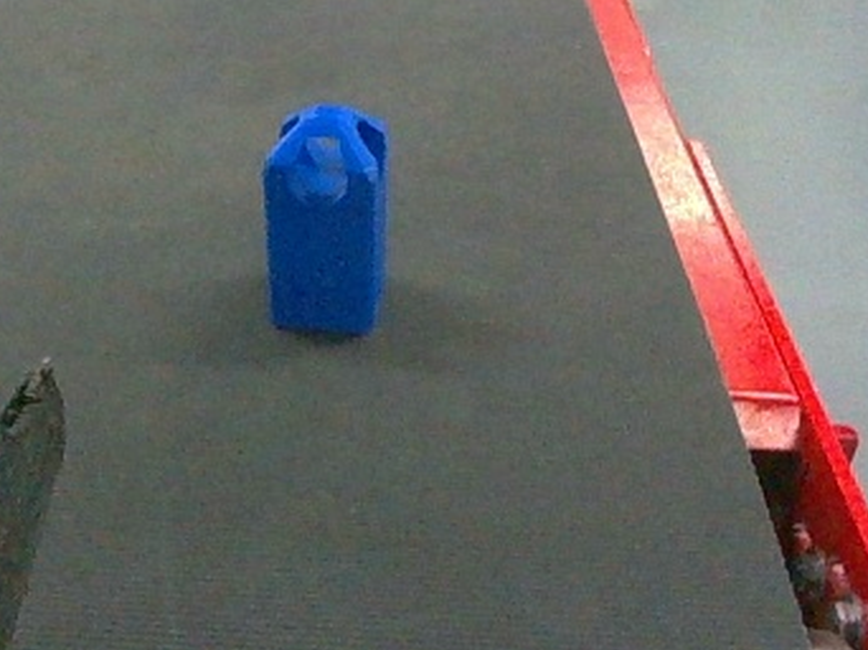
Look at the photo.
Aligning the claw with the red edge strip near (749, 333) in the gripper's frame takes 15.2 centimeters right and 22.3 centimeters down.
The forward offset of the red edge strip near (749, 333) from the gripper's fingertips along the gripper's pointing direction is 29.3 centimeters.
